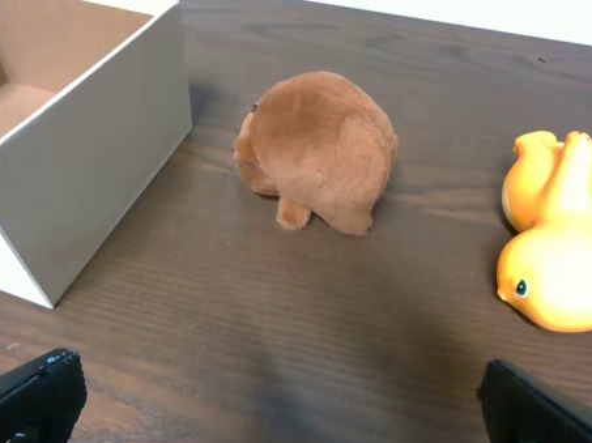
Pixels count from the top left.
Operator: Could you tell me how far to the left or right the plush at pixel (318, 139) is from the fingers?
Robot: right 2.2 centimeters
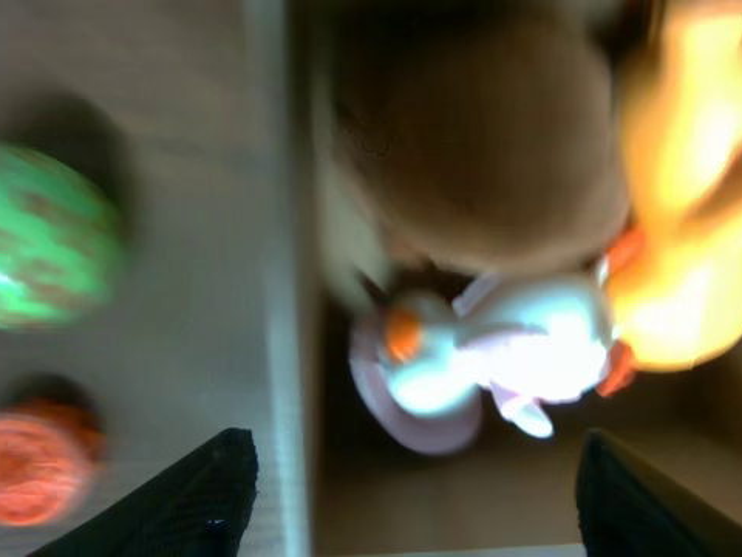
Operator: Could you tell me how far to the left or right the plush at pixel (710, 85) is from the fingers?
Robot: right 9.2 centimeters
